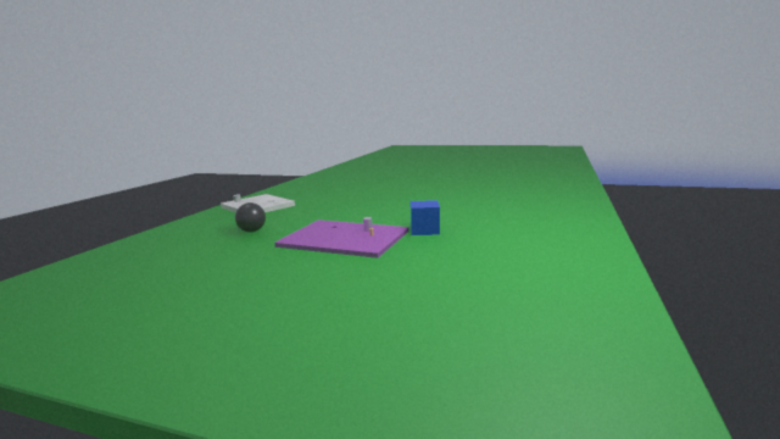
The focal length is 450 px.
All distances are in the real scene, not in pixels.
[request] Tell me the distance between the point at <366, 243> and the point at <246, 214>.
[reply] around 24.4 centimeters
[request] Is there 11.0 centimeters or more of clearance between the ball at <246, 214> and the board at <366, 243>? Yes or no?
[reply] no
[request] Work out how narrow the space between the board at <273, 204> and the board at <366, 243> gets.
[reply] around 17.6 centimeters
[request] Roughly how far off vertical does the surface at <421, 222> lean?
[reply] around 0°
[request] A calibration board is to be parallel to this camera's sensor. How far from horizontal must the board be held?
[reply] around 75°
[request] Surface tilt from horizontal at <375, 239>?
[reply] around 2°
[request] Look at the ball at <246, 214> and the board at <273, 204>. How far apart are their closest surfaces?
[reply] around 10.0 centimeters
